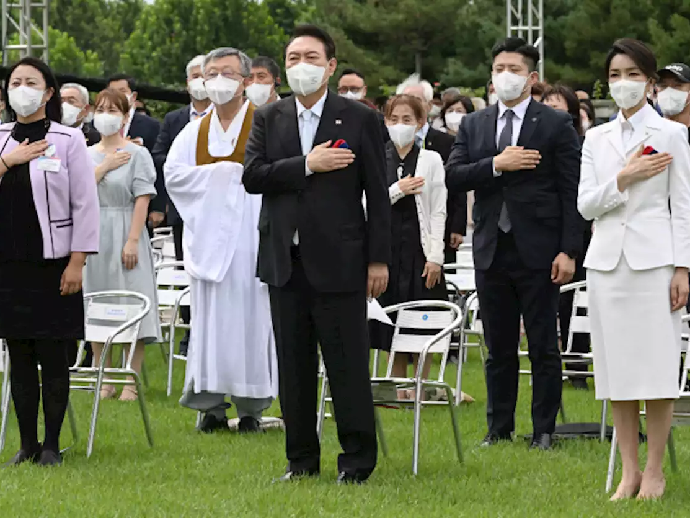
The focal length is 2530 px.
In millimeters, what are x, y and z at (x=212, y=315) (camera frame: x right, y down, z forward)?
(-847, 360, 16173)

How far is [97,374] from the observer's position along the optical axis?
14.7 m

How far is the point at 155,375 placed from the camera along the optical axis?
2091cm

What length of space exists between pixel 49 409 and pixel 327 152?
2531mm

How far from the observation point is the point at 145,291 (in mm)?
18811

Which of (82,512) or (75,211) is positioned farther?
(75,211)

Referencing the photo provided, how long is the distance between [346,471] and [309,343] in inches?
27.5

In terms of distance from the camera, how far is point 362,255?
1273 centimetres

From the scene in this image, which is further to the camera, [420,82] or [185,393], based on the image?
[420,82]

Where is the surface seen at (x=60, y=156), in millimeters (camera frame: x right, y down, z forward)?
(-1561, -565, 13900)

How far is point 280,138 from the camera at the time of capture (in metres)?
12.9

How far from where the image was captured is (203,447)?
15.1 metres

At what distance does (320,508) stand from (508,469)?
2186mm

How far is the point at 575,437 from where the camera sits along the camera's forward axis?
15180mm

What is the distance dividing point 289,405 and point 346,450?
0.38m

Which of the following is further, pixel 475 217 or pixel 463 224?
pixel 463 224

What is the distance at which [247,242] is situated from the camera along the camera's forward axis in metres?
16.1

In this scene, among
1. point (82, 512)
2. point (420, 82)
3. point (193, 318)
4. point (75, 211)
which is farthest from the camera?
point (420, 82)

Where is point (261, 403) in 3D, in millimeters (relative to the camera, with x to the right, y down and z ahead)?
(-533, 920, 16135)

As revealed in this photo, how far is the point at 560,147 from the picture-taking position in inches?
578

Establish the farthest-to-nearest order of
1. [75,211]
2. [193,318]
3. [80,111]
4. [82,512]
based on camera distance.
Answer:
1. [80,111]
2. [193,318]
3. [75,211]
4. [82,512]

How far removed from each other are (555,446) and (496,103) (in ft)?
7.06

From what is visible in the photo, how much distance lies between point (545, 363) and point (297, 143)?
2737 mm
